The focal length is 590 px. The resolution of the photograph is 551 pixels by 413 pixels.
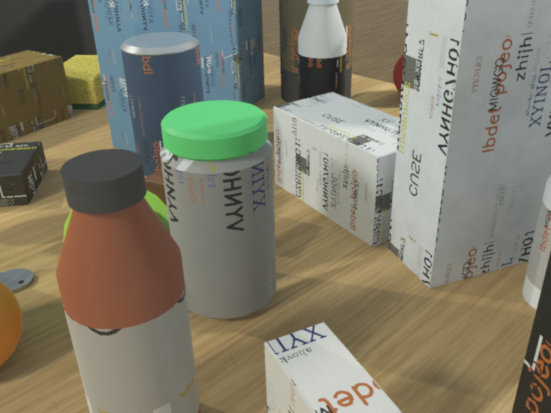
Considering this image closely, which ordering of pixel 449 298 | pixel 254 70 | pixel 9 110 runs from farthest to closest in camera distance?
pixel 254 70
pixel 9 110
pixel 449 298

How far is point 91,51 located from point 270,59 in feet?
0.938

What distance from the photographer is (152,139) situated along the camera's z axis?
50.8 cm

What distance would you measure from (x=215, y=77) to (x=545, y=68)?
1.249ft

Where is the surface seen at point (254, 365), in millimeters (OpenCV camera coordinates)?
(-12, 89, 328)

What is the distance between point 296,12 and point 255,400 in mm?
475

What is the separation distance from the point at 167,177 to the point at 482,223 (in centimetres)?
20.1

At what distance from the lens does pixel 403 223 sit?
39.9 cm

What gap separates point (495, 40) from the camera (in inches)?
12.38

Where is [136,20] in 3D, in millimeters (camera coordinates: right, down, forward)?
(-124, -166, 521)

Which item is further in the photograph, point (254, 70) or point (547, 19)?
point (254, 70)

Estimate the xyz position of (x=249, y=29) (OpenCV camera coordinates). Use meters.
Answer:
(-0.029, -0.204, 0.674)

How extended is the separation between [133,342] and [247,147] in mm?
123

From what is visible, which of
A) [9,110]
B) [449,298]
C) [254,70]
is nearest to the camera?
[449,298]

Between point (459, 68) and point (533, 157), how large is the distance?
3.59 inches

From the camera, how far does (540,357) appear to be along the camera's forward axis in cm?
26.4

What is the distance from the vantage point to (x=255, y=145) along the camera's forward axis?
12.38 inches

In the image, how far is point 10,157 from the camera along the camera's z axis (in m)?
0.517

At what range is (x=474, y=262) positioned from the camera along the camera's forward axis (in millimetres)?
389

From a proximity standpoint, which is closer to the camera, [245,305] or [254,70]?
[245,305]

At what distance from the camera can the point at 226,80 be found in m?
0.658

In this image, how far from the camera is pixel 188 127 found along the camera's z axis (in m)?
0.312
